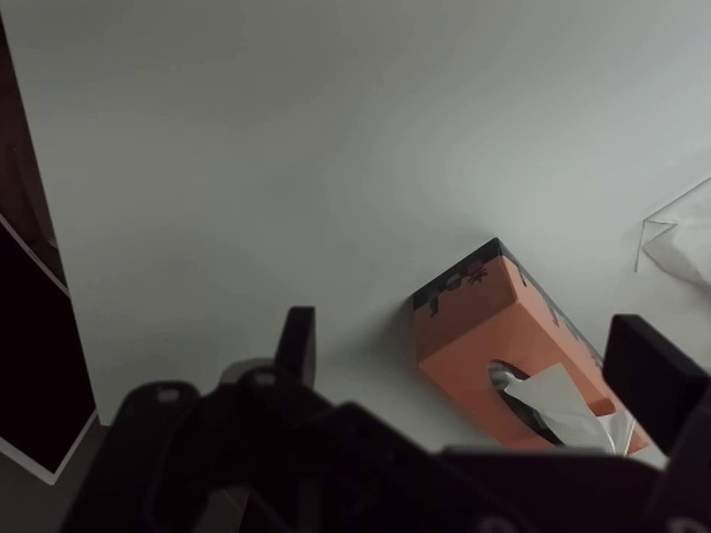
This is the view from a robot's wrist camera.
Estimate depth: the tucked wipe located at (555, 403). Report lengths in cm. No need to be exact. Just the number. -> 45
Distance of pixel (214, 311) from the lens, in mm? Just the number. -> 654
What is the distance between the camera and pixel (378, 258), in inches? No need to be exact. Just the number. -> 24
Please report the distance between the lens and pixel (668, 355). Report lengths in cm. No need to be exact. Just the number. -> 13
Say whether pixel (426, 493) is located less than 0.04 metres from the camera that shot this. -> no
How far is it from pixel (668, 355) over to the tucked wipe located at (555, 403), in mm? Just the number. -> 349
